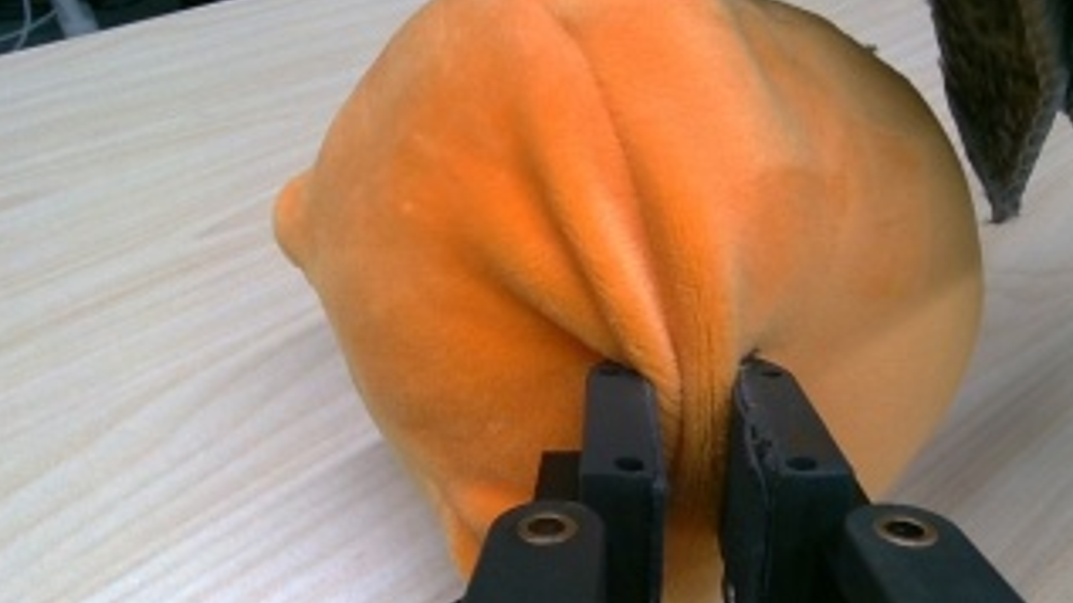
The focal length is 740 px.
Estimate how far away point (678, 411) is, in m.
0.10
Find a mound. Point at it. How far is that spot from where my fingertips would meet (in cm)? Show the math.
Where the fingertips would meet: at (685, 428), depth ≈ 11.4 cm
Mound: at (634, 228), depth ≈ 9.3 cm
Forward = object depth - fingertip depth = 9.3 - 11.4 = -2.1 cm
Right of the fingertips ≈ -0.8 cm
Down from the fingertips ≈ -2.6 cm
Straight-line distance = √(forward² + right² + down²) = √((-2.1)² + (-0.8)² + (-2.6)²) = 3.4 cm
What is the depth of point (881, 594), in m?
0.06
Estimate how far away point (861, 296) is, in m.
0.11
